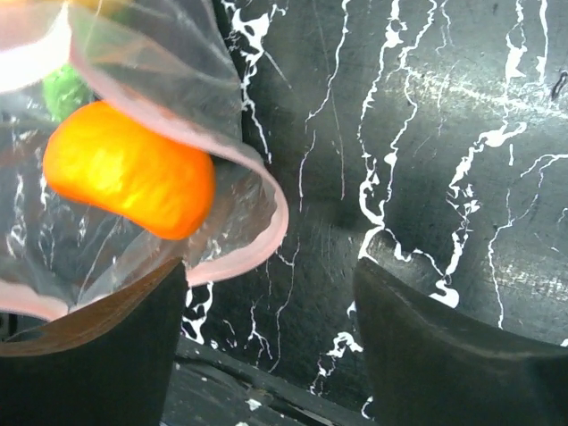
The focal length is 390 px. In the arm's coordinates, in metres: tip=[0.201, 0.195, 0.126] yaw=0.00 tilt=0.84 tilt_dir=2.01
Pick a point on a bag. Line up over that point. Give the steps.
Bag: pixel (9, 249)
Going straight down, the gripper lands at: (343, 222)
Error right in the picture ≈ -0.349 m
Error up in the picture ≈ -0.048 m
Picture right, in the arm's axes = (cos(yaw), sin(yaw)) = (cos(0.00), sin(0.00)) = (1.000, 0.000)
Picture up, in the arm's axes = (-sin(yaw), cos(yaw)) = (0.000, 1.000)
Move = error right × picture right + error up × picture up = -0.349 × (1.000, 0.000) + (-0.048) × (0.000, 1.000) = (-0.349, -0.048) m
Goal = tip + move = (0.201, 0.195) + (-0.349, -0.048) = (-0.148, 0.147) m
Length of the move = √((-0.349)² + (-0.048)²) = 0.352 m
Lined up to begin with (within 0.02 m)? 0.352 ≥ 0.02, so no
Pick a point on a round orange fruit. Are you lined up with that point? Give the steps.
Round orange fruit: pixel (116, 167)
Going straight down, the gripper lands at: (343, 222)
Error right in the picture ≈ -0.075 m
Error up in the picture ≈ 0.038 m
Picture right, in the arm's axes = (cos(yaw), sin(yaw)) = (cos(0.00), sin(0.00)) = (1.000, 0.000)
Picture up, in the arm's axes = (-sin(yaw), cos(yaw)) = (0.000, 1.000)
Move = error right × picture right + error up × picture up = -0.075 × (1.000, 0.000) + 0.038 × (0.000, 1.000) = (-0.075, 0.038) m
Goal = tip + move = (0.201, 0.195) + (-0.075, 0.038) = (0.126, 0.233) m
Length of the move = √((-0.075)² + 0.038²) = 0.084 m
Lined up (within 0.02 m)? 0.084 ≥ 0.02, so no
